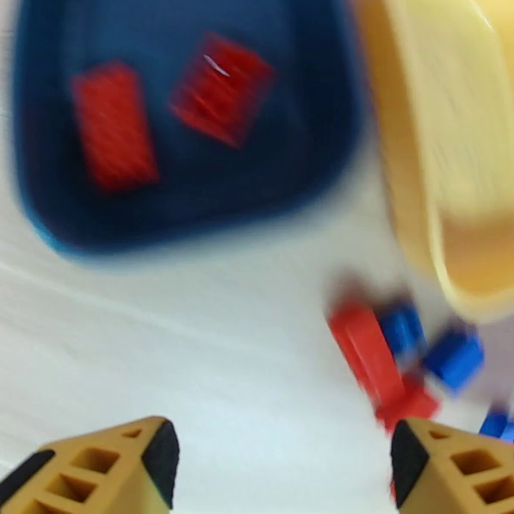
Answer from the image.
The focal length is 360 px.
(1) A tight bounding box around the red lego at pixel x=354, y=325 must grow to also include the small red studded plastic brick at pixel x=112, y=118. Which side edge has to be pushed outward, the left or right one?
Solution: Left
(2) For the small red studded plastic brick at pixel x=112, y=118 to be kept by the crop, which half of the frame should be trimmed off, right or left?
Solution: Right
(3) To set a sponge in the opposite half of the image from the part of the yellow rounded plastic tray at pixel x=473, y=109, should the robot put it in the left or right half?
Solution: Left
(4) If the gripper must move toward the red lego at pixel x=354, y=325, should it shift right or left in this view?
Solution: Right
